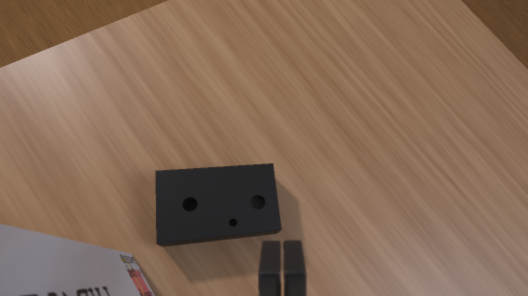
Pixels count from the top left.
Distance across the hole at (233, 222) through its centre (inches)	0.2
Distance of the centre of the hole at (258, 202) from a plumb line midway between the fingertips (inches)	1.7
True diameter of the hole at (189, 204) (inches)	0.4
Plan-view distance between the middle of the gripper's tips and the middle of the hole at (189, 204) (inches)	2.4
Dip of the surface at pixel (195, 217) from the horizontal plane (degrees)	0
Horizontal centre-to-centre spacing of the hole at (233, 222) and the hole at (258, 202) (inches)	0.9
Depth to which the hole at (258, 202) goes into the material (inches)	0.3
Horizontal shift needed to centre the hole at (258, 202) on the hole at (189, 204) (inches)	1.9
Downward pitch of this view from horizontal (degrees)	67
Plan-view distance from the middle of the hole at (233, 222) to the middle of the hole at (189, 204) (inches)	1.3
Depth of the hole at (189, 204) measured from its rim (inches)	0.8
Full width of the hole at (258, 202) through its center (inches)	0.4
